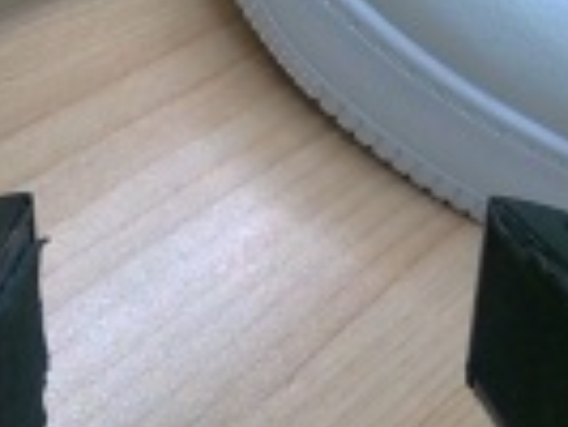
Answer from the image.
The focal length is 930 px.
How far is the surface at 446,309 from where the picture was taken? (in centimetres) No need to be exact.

Approx. 20 centimetres.

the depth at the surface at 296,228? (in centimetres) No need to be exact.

Approx. 20 centimetres.

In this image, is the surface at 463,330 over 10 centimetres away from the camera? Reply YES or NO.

YES.

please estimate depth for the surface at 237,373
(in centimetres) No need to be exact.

Approx. 18 centimetres.

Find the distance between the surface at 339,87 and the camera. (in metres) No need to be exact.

Approx. 0.22 metres.

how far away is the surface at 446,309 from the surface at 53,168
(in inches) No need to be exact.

Approx. 4 inches.

